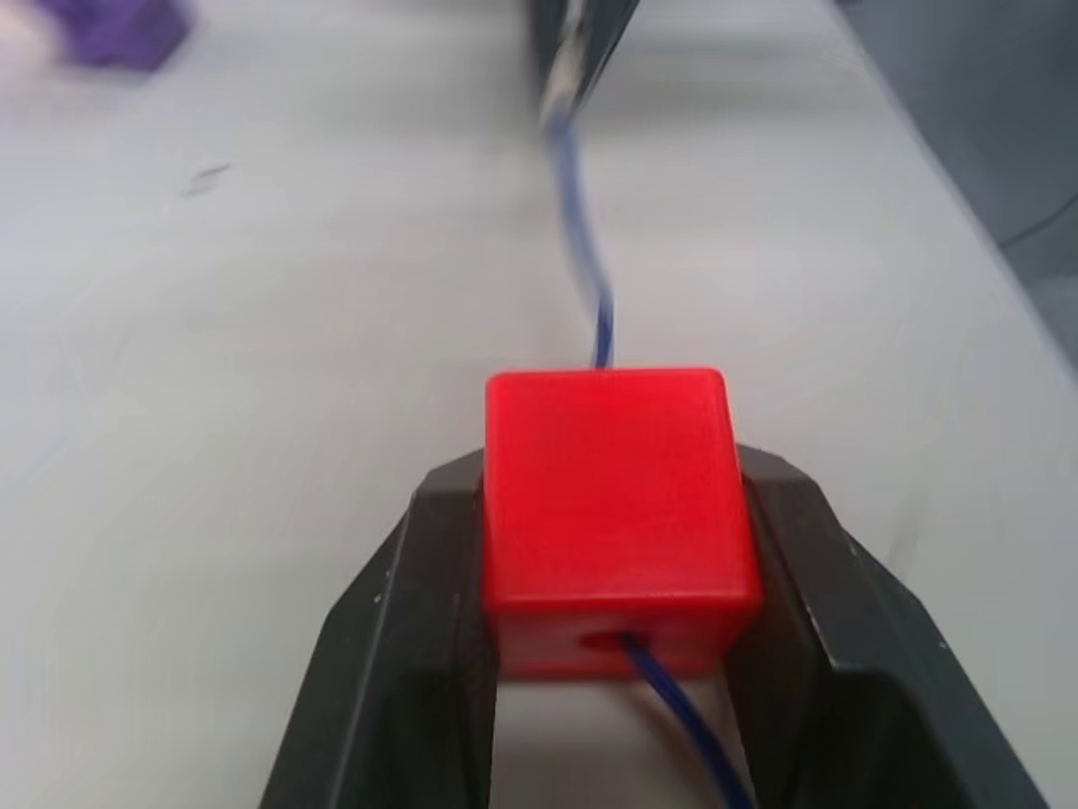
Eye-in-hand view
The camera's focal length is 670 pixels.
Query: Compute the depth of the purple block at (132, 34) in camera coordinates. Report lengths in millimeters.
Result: about 168 mm
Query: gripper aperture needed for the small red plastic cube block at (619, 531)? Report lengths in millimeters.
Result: about 28 mm
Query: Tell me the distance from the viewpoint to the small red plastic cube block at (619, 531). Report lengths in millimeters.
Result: about 70 mm
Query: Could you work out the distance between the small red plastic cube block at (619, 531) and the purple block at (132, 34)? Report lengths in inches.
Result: about 7 in
